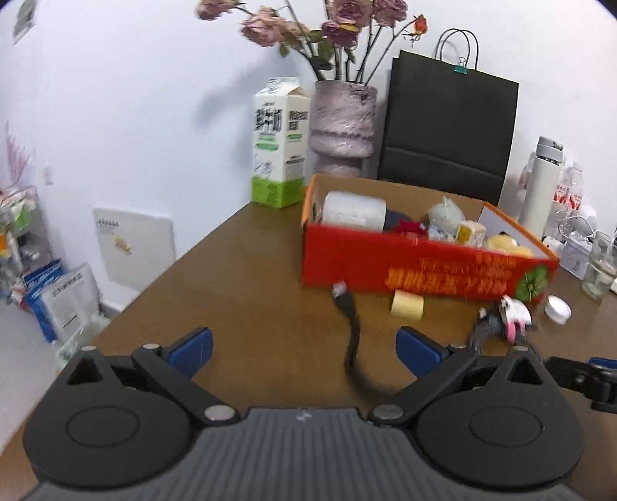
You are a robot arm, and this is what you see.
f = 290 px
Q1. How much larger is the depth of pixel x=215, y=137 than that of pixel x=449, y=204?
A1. 24.7 centimeters

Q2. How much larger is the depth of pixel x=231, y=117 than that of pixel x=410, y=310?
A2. 37.5 centimeters

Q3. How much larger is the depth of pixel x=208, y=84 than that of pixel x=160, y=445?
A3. 56.1 centimeters

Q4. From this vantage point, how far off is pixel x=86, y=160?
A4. 79.0 centimeters

